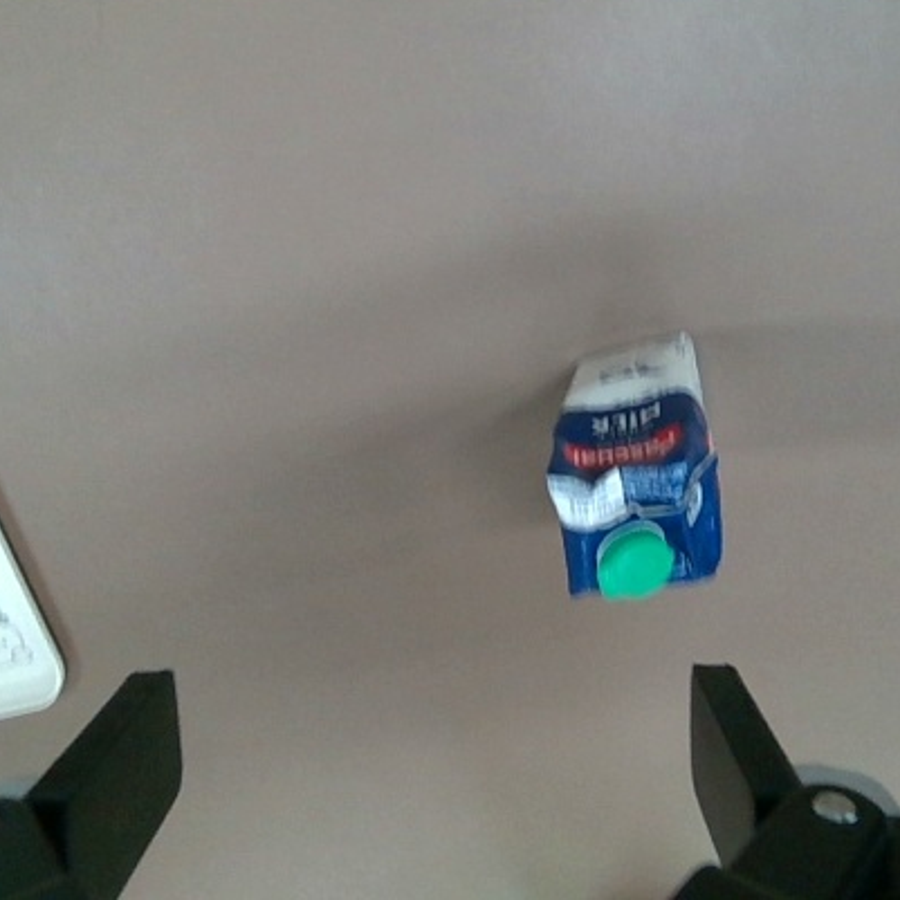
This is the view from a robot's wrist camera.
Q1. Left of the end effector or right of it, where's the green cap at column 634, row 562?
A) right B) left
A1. A)

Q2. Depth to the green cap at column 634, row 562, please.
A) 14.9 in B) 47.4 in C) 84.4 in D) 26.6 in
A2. A)

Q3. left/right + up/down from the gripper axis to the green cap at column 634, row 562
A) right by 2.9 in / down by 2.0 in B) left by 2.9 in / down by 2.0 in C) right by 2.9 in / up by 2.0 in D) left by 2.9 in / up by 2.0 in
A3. A)

